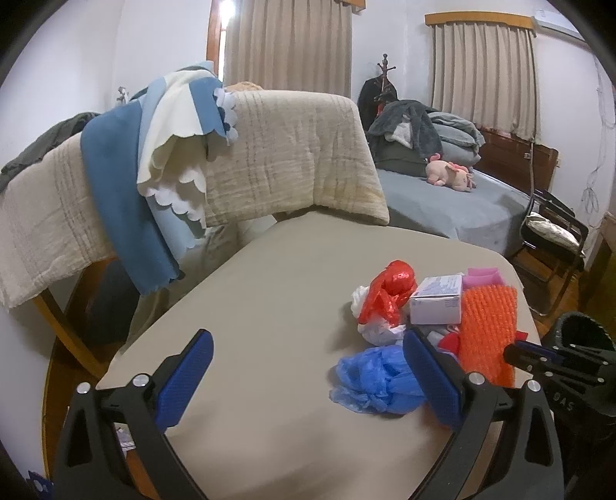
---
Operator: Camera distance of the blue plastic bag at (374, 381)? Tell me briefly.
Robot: 0.191 m from the camera.
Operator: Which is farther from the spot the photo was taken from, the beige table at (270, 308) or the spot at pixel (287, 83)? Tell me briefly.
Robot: The spot at pixel (287, 83) lies farther out.
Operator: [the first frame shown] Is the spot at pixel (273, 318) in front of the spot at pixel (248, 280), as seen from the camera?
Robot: Yes
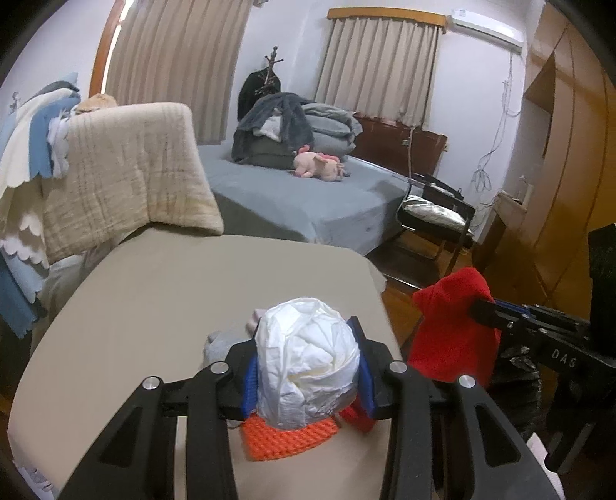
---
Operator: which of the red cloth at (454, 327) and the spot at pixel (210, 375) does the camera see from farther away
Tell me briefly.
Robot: The red cloth at (454, 327), I'd say.
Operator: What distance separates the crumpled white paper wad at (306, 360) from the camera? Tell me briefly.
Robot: About 0.080 m.
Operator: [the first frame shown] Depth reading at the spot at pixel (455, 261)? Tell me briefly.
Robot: Roughly 0.417 m.
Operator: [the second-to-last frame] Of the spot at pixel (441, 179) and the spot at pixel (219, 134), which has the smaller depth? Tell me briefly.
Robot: The spot at pixel (219, 134) is nearer.
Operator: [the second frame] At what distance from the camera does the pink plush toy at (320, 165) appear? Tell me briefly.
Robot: Around 1.279 m.
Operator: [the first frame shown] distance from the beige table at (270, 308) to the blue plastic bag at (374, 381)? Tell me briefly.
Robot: Close to 0.174 m.
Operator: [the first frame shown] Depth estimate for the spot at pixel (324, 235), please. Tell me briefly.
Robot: Roughly 0.488 m.
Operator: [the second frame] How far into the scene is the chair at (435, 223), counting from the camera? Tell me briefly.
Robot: The chair at (435, 223) sits about 1.153 m away.
